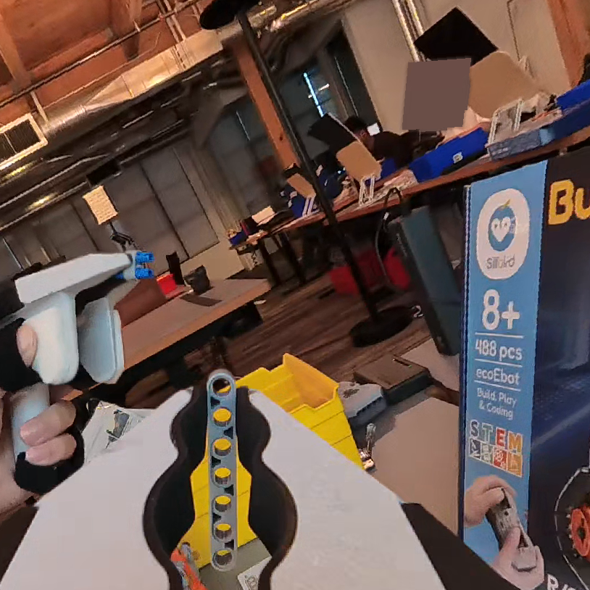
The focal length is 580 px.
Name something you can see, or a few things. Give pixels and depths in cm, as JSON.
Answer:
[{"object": "grey perforated beam", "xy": [222, 471], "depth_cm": 14.1}]

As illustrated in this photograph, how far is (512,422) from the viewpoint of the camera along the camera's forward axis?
32.1 centimetres

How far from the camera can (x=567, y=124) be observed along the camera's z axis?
2.141 m

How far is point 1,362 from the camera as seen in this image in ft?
0.998

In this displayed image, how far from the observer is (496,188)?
1.127 feet

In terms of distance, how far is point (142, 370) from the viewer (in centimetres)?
181.2

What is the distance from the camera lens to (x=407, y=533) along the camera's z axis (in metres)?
0.085

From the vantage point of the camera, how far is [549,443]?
0.295m

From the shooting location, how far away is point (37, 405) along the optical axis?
0.336m
